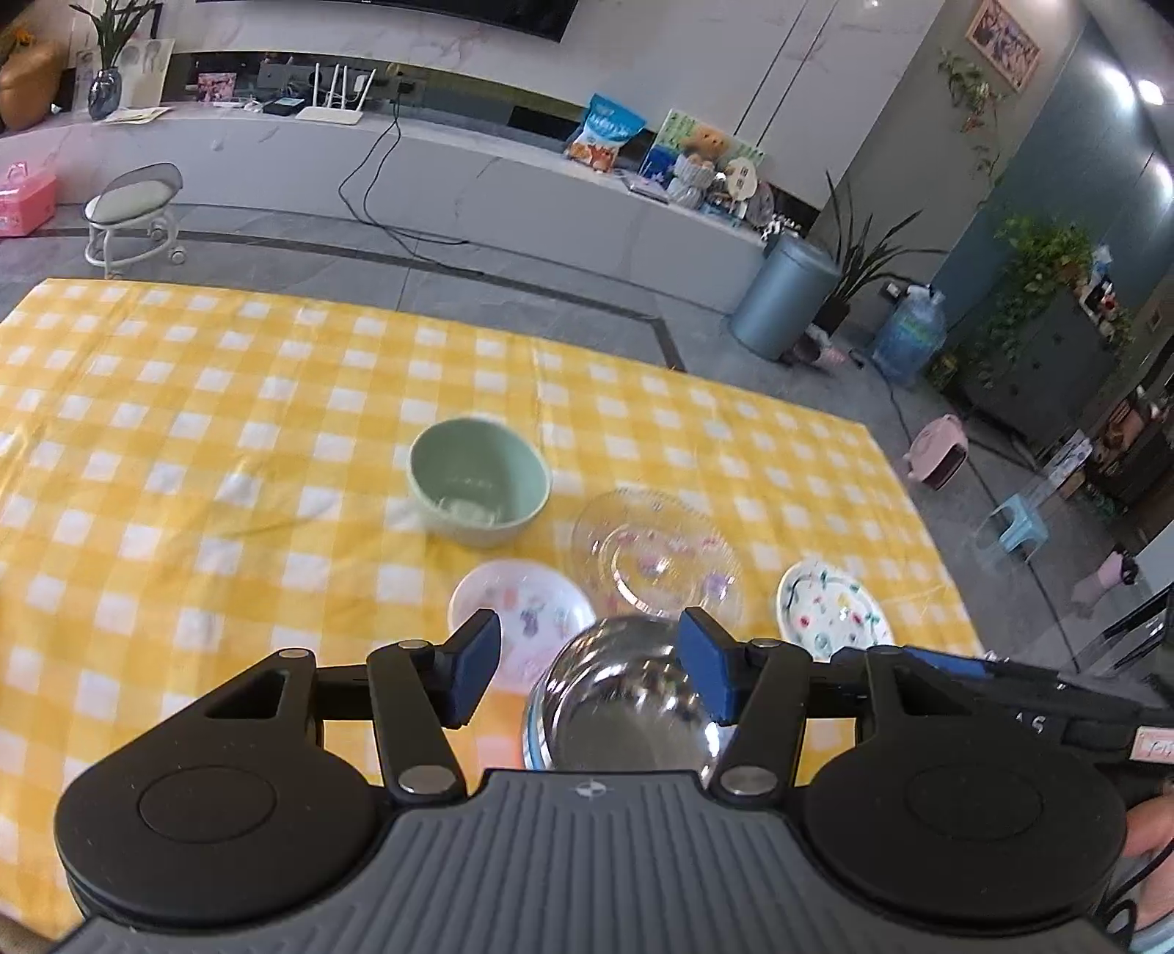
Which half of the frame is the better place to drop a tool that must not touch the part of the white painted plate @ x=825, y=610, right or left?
Left
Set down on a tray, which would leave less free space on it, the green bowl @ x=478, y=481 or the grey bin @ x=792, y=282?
The grey bin
